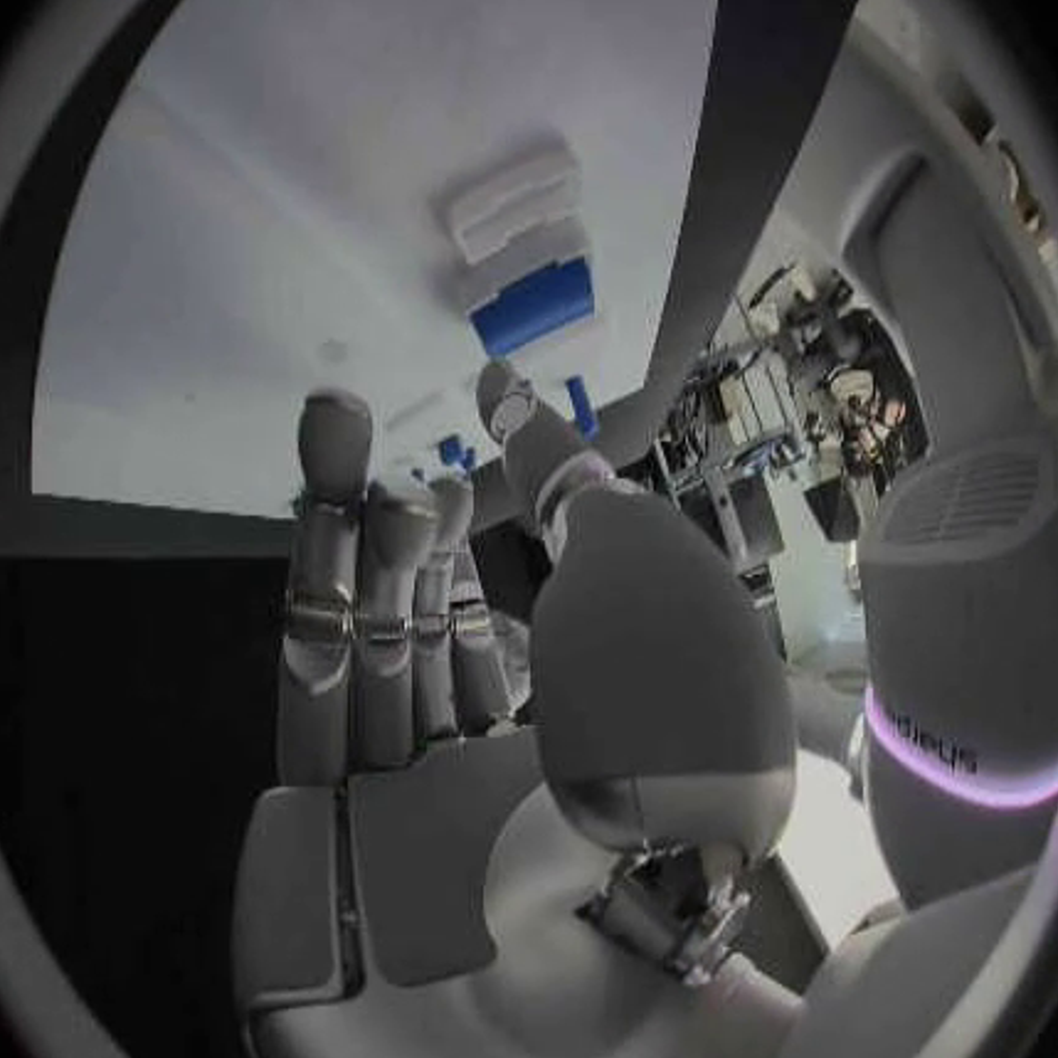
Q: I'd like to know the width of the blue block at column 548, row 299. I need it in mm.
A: Around 23 millimeters, I'd say.
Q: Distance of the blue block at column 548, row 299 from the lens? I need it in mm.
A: Around 139 millimeters.
